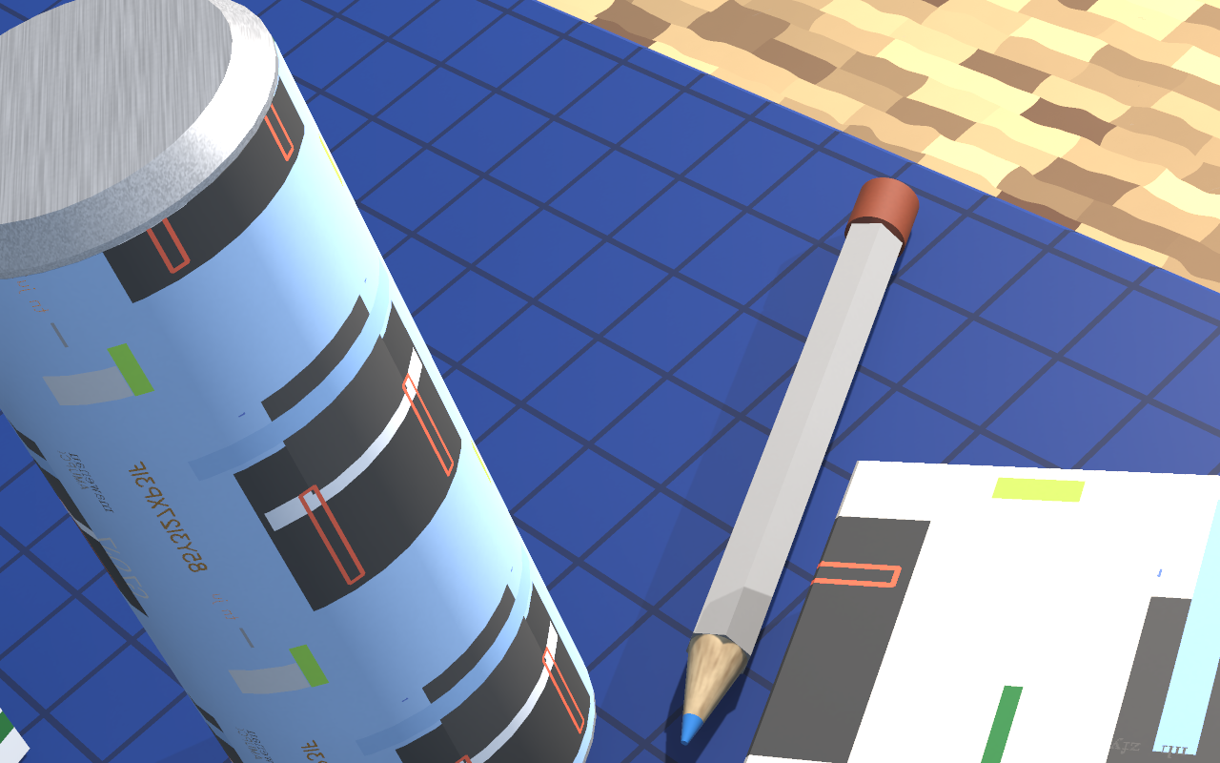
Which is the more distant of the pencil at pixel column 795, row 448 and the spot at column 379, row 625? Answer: The pencil at pixel column 795, row 448
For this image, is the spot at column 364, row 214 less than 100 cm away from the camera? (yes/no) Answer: Yes
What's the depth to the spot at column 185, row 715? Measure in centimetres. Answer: About 44.3 cm
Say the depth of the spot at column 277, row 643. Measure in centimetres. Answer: About 35.9 cm
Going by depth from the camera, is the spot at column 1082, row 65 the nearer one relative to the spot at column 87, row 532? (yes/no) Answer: No
